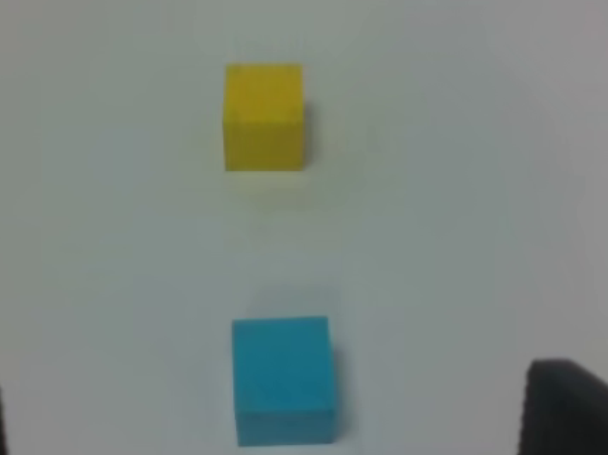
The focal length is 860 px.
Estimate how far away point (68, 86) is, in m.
0.500
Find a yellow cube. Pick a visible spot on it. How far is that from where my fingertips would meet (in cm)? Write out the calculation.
Where the fingertips would meet: pixel (244, 409), depth: about 12.0 cm
Yellow cube: pixel (262, 117), depth: about 42.6 cm
Ahead = object depth - fingertip depth = 42.6 - 12.0 = 30.6 cm
Right of the fingertips: about 1.5 cm
Down from the fingertips: about -6.8 cm
Straight-line distance = sqrt(ahead^2 + right^2 + down^2) = sqrt(30.6^2 + 1.5^2 + (-6.8)^2) = 31.4 cm
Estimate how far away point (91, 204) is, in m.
0.446
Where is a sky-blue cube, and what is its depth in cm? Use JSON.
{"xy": [282, 379], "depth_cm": 34.1}
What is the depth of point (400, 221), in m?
0.431
